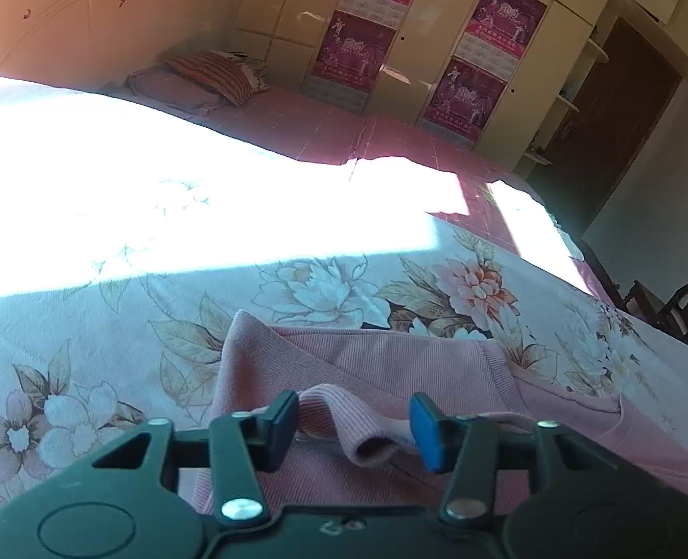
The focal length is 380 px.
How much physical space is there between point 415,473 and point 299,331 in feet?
0.363

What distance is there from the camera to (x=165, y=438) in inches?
3.27

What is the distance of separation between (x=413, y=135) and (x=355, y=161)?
0.598m

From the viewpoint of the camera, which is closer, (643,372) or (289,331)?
(289,331)

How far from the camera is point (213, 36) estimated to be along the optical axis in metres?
1.708

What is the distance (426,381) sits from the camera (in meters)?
0.240

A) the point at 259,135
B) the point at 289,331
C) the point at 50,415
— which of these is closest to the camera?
the point at 50,415

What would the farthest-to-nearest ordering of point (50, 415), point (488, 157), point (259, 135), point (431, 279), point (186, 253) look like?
point (488, 157) → point (259, 135) → point (431, 279) → point (186, 253) → point (50, 415)

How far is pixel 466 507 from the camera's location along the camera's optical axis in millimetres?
56

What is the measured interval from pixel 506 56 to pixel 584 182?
1457 mm

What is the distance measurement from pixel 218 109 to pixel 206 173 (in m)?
1.186

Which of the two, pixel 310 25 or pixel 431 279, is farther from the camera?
pixel 310 25

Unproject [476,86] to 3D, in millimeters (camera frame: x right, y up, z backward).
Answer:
(808, 1223, -2057)

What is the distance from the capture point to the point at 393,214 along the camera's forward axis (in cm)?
39.9

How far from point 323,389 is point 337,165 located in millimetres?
1086

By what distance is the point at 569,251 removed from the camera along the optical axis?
1.242m

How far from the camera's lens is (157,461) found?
72 millimetres

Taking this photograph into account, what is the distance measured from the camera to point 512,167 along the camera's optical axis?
7.785 feet

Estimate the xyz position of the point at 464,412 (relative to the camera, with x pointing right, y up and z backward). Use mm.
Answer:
(79, -86, -231)

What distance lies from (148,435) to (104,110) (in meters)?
0.435

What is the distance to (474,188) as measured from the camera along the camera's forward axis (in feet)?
4.479

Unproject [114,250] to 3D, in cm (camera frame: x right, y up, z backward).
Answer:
(-16.5, 2.4, -23.8)

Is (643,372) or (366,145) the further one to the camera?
(366,145)
